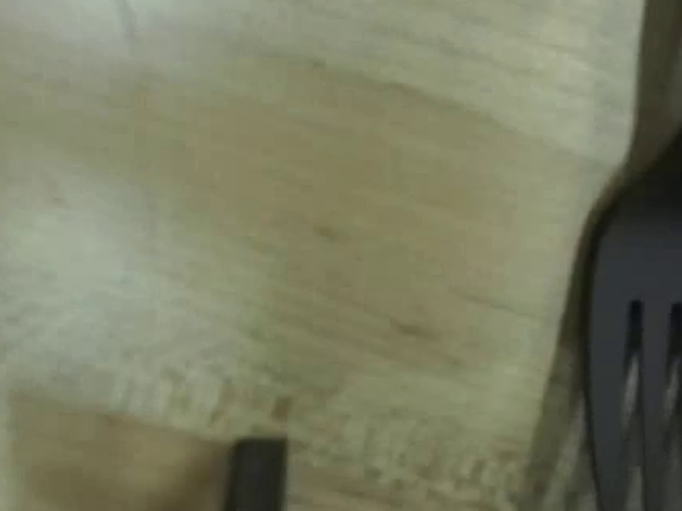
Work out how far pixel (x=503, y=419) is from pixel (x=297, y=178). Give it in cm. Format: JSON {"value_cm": 4.4}
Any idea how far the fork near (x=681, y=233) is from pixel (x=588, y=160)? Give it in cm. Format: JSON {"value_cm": 1.6}
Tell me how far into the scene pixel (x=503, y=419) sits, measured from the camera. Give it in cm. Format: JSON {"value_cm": 16.4}
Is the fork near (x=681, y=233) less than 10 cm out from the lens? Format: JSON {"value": false}
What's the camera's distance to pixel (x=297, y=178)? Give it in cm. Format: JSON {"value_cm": 15.6}
